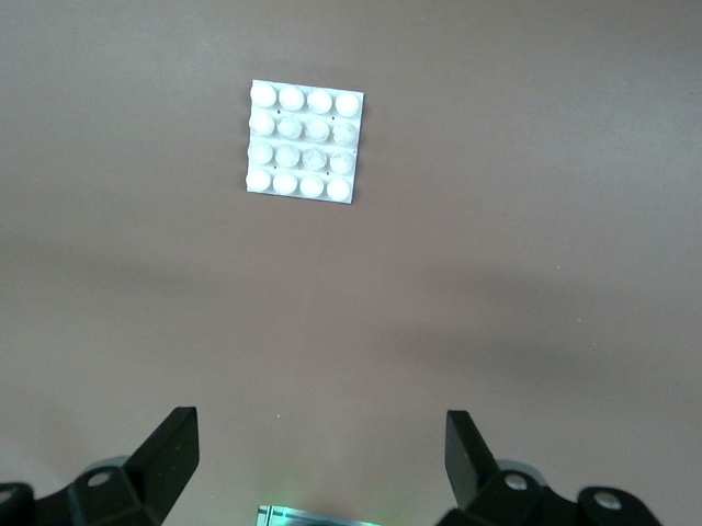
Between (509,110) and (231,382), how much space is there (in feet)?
1.65

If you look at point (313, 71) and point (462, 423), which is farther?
point (313, 71)

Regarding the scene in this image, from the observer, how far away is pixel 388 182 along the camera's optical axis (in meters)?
0.51

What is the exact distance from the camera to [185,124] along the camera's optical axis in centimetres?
50.2

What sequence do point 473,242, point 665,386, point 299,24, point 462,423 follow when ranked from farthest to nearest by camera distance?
point 665,386 → point 473,242 → point 299,24 → point 462,423

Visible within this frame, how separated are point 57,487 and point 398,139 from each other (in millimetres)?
726

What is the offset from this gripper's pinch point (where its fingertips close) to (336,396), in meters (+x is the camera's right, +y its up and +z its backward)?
(-0.014, -0.124, -0.428)

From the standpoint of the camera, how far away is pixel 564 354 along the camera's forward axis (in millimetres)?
563

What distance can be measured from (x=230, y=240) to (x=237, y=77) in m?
0.19

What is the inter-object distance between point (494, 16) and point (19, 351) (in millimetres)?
748

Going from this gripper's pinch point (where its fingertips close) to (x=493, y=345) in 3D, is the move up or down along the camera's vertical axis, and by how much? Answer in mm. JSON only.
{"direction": "down", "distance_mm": 48}

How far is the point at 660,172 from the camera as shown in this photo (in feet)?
1.63

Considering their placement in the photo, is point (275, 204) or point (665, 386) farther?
point (665, 386)

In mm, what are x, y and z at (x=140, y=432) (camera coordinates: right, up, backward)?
(-313, -247, -619)

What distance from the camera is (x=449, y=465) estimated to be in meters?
0.15

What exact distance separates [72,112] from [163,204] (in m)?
0.15

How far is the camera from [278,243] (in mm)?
537

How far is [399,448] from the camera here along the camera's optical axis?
61.1 centimetres

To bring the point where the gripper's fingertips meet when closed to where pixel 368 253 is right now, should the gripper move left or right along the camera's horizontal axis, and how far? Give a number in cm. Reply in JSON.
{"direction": "right", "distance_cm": 2.9}

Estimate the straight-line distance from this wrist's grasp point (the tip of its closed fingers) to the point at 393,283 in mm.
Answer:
388

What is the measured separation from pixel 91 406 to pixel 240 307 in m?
0.28

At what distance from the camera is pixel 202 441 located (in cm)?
62.0

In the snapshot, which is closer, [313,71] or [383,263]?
[313,71]

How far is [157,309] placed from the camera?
0.57 m

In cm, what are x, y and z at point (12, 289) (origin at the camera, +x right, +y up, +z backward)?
(-45.9, -3.4, -56.5)

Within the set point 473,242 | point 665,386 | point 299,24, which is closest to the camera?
point 299,24

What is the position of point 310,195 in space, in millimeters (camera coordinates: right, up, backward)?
(-52, 84, -513)
